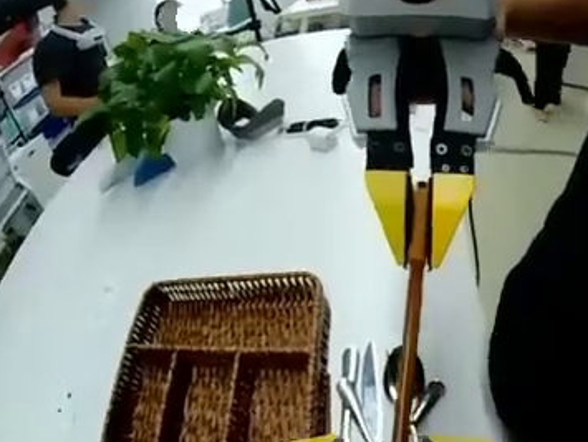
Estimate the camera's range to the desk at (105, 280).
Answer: 22.9in
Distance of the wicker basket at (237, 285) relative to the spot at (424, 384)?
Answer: 9.9in
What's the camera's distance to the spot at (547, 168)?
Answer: 60.7in
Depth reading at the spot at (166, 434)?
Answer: 12.2in
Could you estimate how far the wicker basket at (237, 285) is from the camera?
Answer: 16.9in
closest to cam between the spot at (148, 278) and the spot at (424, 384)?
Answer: the spot at (424, 384)
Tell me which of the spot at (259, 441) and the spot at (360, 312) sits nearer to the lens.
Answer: the spot at (259, 441)
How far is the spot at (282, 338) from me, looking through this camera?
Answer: 15.4in
